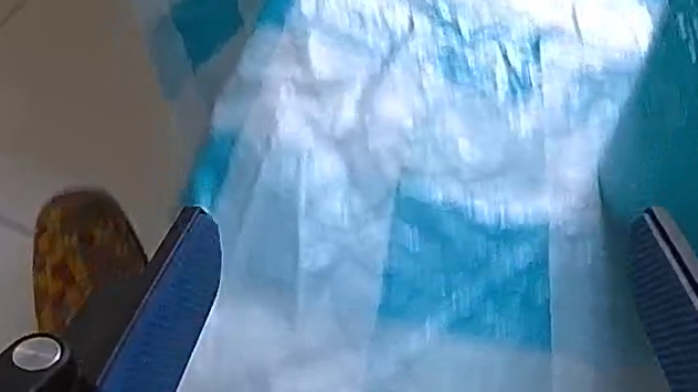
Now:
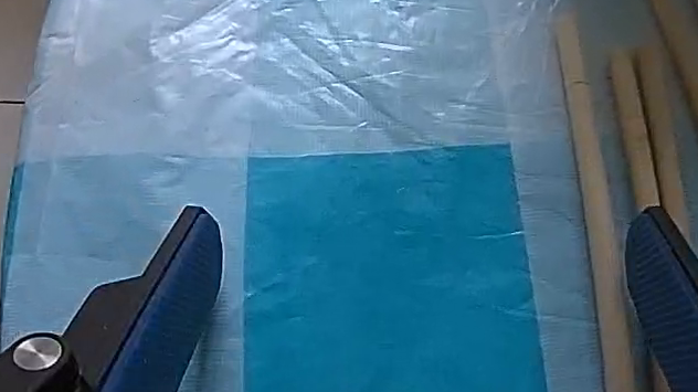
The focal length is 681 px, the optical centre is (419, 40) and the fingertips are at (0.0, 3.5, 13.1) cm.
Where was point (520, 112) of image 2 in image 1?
out of view
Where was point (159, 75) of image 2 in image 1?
out of view
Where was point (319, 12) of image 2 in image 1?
[416, 387]
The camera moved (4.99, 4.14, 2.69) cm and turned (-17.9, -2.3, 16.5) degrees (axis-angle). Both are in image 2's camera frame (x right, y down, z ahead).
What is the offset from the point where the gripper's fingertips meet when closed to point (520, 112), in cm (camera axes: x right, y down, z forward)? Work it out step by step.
In image 1: out of view, so can't triangulate
Estimated depth ~ 14.6 cm
Right of the camera = (x - centre x) * depth / focal length = (520 - 419) * 14.6 / 681 = 2.2 cm
Down from the camera = (y - centre y) * depth / focal length = (112 - 40) * 14.6 / 681 = 1.5 cm
Offset = (right, down, depth) - fingertips = (2.2, 1.5, 14.6) - (0.0, 3.5, 13.1) = (2.2, -2.0, 1.5) cm
Between the fingers? no
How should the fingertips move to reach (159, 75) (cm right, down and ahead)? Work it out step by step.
In image 1: out of view, so can't triangulate
Estimated depth ~ 14.8 cm
Right of the camera ~ -6.0 cm
Down from the camera ~ 0.8 cm
Offset = (right, down, depth) - fingertips = (-6.0, 0.8, 14.8) - (0.0, 3.5, 13.1) = (-6.0, -2.7, 1.7) cm
Between the fingers? no
